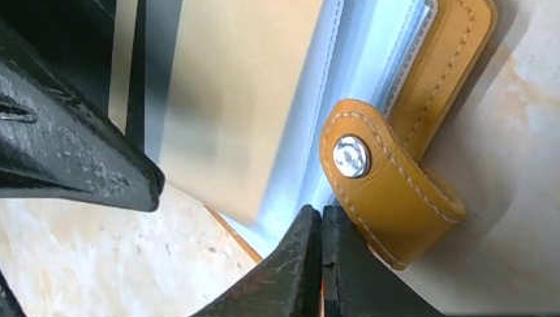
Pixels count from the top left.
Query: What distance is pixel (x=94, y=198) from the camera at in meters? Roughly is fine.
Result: About 0.15 m from the camera.
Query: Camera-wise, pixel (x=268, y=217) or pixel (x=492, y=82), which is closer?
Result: Going with pixel (x=492, y=82).
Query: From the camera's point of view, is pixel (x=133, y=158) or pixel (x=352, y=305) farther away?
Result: Pixel (x=133, y=158) is further away.
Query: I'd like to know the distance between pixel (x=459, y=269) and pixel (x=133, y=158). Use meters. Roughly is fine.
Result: 0.08 m or so.
